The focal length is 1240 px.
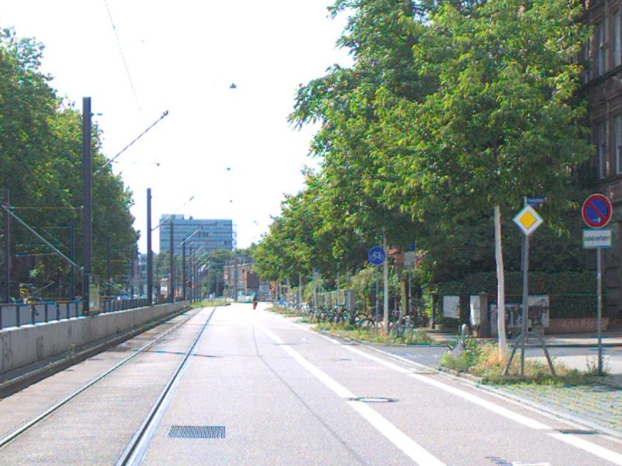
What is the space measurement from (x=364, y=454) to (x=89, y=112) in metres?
27.0

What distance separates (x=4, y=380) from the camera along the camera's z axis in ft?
66.4

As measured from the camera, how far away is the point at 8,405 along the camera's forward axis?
56.2ft

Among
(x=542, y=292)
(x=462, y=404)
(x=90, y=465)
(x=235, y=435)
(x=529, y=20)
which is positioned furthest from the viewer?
(x=542, y=292)

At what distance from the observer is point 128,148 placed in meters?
37.5

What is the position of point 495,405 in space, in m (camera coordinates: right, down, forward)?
(2.66, 2.37, 17.96)

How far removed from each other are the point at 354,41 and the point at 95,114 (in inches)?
631

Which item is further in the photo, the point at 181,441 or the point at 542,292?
the point at 542,292

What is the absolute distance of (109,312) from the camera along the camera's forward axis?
1742 inches

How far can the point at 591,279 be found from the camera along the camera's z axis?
4294 cm

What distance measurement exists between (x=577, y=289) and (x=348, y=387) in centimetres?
2318

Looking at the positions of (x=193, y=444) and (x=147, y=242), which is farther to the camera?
(x=147, y=242)

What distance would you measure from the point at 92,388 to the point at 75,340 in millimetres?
12306

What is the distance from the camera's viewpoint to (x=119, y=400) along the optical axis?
17.9m

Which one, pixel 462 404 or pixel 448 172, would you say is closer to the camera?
pixel 462 404

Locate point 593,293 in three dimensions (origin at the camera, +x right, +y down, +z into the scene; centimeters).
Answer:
(960, 196, 4291)

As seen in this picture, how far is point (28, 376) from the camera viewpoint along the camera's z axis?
2136 centimetres

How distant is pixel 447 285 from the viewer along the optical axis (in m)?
50.4

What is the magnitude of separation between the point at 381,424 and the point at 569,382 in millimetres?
7536

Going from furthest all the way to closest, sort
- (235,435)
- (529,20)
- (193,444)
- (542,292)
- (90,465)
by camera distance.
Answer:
(542,292), (529,20), (235,435), (193,444), (90,465)

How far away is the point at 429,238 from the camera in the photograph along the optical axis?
4333 cm

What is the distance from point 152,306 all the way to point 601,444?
185 ft

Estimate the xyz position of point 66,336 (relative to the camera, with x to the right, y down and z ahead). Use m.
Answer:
(-6.13, 2.46, 30.91)
